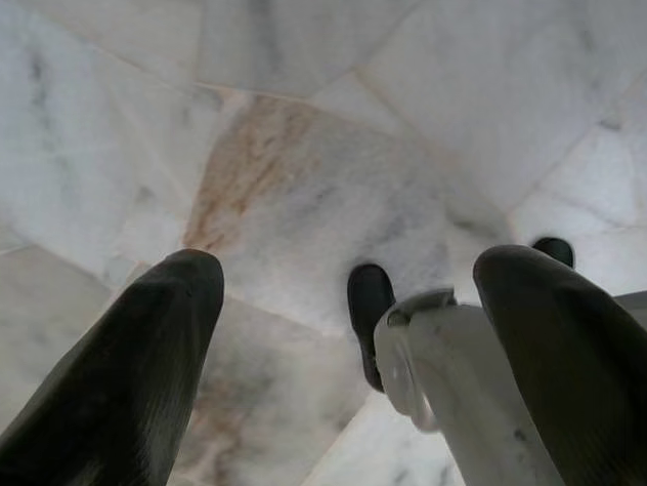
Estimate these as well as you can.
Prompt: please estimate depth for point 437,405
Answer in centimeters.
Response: 21.8

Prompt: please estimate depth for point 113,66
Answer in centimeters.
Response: 61.8

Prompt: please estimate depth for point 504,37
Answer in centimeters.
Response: 59.4

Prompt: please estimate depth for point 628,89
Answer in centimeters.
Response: 59.6

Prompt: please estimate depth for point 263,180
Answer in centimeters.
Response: 62.5

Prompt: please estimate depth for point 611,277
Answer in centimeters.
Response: 62.3

